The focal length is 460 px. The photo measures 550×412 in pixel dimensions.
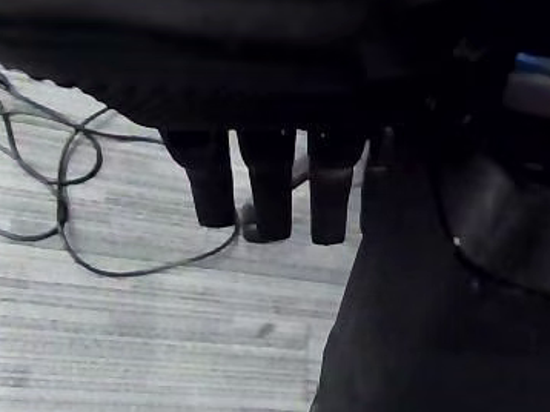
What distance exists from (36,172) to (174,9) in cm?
77.0

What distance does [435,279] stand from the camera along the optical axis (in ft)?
0.17

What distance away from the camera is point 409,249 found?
0.191 feet

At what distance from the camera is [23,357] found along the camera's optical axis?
1.959 ft

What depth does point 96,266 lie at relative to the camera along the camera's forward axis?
0.68 metres

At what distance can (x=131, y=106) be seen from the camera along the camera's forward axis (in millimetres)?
77

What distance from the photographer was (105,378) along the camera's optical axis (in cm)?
60.0

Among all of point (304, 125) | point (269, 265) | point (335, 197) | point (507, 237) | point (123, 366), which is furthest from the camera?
point (269, 265)

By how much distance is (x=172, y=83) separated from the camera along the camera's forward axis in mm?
63

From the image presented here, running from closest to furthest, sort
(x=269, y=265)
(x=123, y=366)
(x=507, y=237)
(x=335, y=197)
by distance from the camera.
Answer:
(x=507, y=237) < (x=335, y=197) < (x=123, y=366) < (x=269, y=265)

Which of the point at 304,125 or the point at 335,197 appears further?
the point at 335,197

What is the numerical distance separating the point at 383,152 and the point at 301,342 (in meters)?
0.65

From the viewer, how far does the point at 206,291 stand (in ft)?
2.28

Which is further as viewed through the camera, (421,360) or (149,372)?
(149,372)

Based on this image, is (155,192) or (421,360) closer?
(421,360)

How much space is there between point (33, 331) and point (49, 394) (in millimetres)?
84

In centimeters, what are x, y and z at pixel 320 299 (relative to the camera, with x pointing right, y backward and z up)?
(7.2, -73.4, -15.0)

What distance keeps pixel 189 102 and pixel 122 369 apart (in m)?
0.61

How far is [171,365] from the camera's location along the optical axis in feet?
2.05

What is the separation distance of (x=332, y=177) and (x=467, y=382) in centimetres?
9.4

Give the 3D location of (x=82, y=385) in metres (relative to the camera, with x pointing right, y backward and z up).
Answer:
(-0.237, -0.590, -0.223)

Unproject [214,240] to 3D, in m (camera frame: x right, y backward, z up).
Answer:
(-0.093, -0.748, -0.057)

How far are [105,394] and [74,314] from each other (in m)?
0.12
